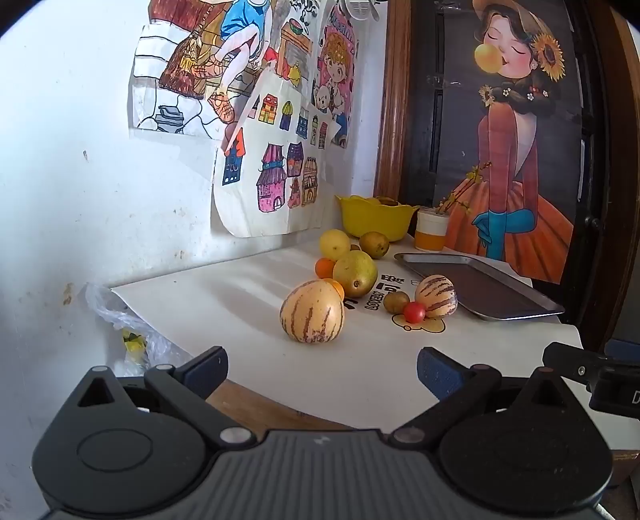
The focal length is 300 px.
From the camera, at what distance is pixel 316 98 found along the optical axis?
517mm

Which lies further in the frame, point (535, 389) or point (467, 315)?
point (467, 315)

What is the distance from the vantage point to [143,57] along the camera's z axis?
180 millimetres

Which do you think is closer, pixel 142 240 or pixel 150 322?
pixel 150 322

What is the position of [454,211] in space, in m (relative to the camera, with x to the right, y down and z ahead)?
(0.463, -0.231, 0.952)

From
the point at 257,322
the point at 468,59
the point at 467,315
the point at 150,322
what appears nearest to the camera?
the point at 150,322

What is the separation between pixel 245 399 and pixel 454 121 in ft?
3.475

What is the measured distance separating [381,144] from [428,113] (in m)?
0.307

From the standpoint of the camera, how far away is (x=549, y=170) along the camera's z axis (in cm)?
78.4

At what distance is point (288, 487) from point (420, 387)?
17.7 centimetres

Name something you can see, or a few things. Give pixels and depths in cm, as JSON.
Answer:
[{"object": "empty metal tray", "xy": [480, 288], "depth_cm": 44.1}, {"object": "white table", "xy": [224, 304], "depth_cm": 25.7}, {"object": "brown pear", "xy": [374, 245], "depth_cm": 53.2}, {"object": "plastic bag", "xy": [128, 328], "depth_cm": 19.2}, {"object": "white-and-orange cup", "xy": [431, 230], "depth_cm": 65.8}, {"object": "small red tomato", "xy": [414, 312], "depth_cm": 29.1}]

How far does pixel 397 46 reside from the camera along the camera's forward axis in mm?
667

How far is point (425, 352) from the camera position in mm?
129

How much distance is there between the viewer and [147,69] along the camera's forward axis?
0.627ft

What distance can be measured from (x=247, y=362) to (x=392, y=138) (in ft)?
2.498

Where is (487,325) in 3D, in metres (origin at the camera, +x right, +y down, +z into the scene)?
(0.191, 0.056, 0.303)

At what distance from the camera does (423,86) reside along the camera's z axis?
85.7cm

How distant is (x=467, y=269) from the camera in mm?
548
